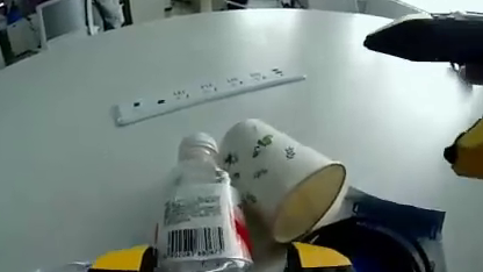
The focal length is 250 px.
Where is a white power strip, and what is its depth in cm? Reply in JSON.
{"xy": [207, 88], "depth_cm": 34.2}
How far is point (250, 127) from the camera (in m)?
0.179
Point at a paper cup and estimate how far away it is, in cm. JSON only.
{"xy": [282, 180], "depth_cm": 13.3}
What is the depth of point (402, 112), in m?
0.298
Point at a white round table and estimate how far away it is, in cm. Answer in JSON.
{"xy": [38, 160], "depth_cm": 23.8}
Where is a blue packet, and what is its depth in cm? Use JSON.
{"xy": [401, 213], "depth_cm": 15.0}
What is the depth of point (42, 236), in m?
0.165
